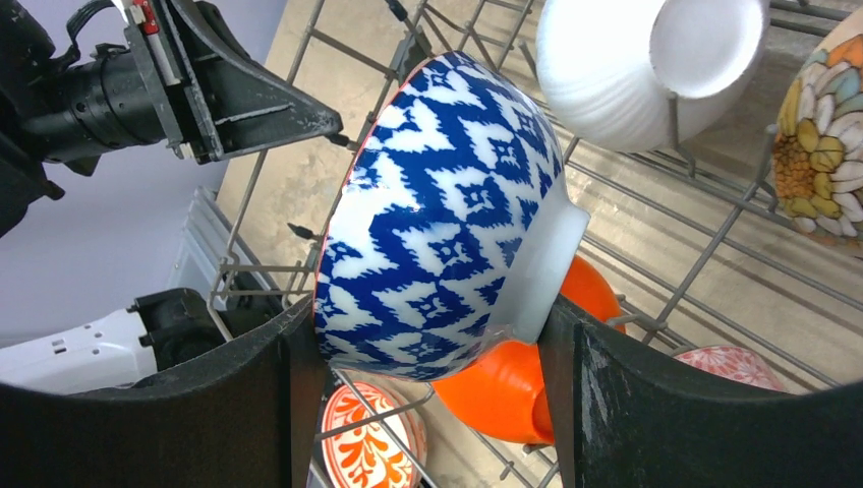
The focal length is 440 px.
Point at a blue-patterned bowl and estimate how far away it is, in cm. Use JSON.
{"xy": [454, 238], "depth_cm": 10.6}
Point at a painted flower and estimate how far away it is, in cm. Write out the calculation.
Position in the image: (819, 139)
Opposite edges: (818, 51), (818, 233)
Apparent size = 233 − 51 = 182 px
Actual size ≈ 7.2 cm
Distance from the camera = focal length × actual size / apparent size = 440 × 7.2 / 182 = 17.4 cm
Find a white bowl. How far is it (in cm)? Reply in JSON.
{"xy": [630, 53], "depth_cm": 19.9}
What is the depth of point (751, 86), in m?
0.273
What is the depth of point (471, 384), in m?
0.212
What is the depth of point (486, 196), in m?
0.109
